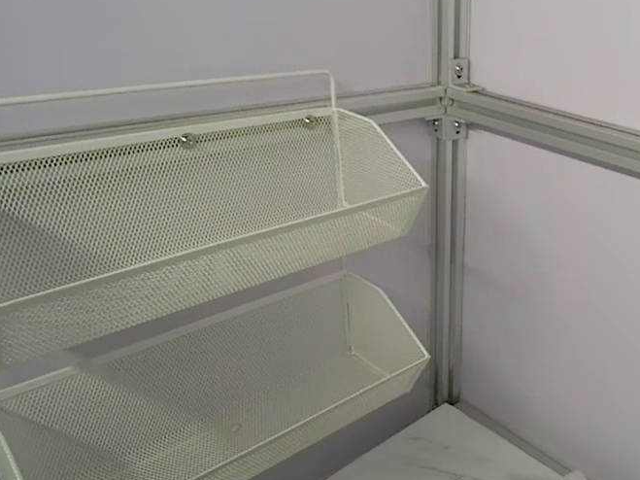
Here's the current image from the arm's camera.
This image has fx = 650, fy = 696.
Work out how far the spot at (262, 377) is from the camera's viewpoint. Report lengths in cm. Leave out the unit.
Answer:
71.7
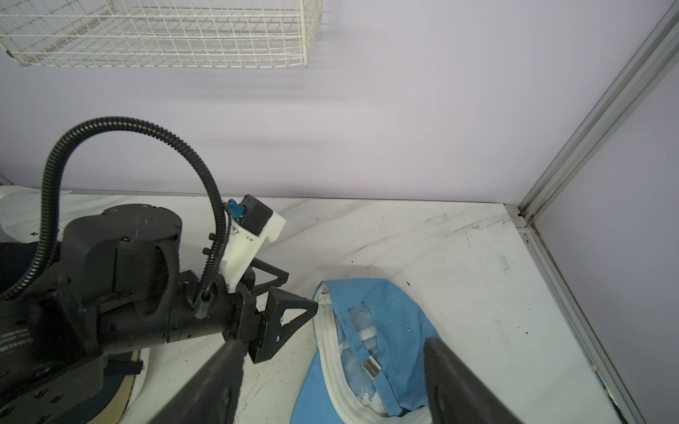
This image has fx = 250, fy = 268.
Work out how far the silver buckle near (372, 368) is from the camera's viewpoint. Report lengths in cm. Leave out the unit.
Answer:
34.6
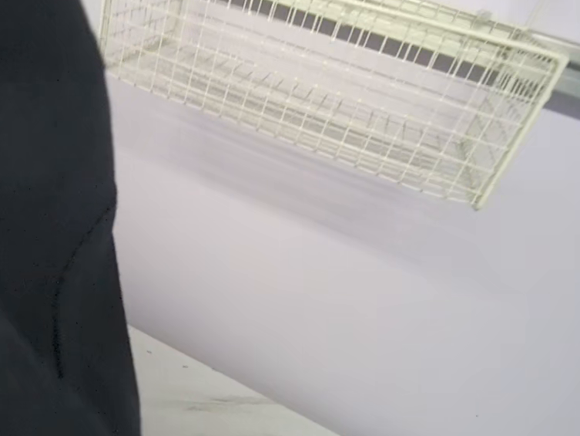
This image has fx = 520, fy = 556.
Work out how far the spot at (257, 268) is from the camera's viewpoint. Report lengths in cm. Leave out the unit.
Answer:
57.7
